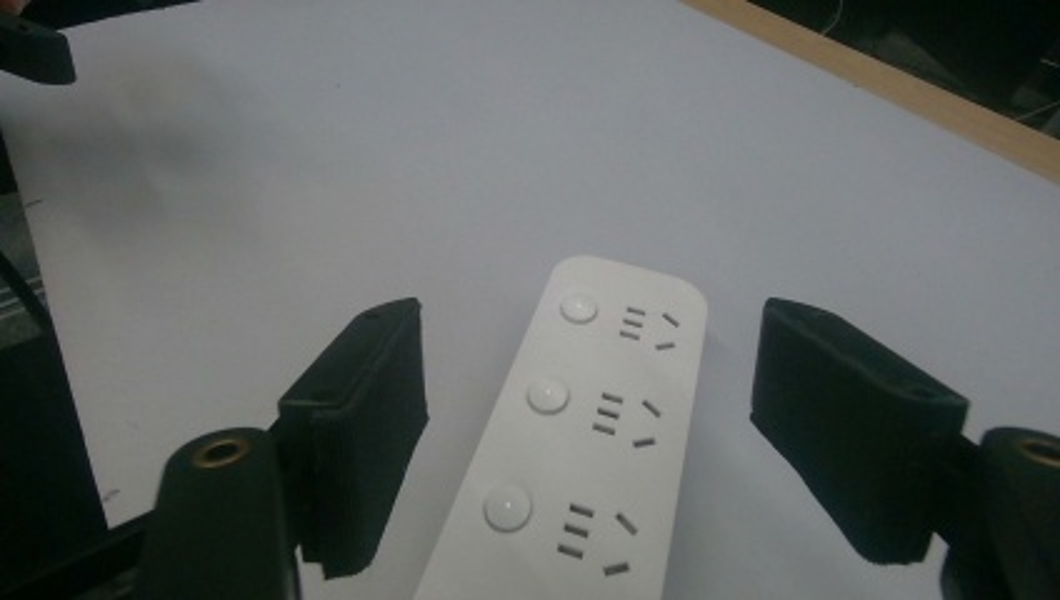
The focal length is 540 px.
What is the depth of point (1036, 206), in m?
0.321
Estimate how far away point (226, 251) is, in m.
0.275
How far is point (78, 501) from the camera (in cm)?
21.9
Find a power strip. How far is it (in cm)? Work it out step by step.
Position in the image: (588, 438)
Edge pixels: (489, 425), (683, 459)
Span in pixels = sqrt((683 - 489)^2 + (459 - 425)^2) = 197 px
True span: about 6.5 cm
Distance = focal length * true span / span in pixels = 540 * 6.5 / 197 = 17.8 cm
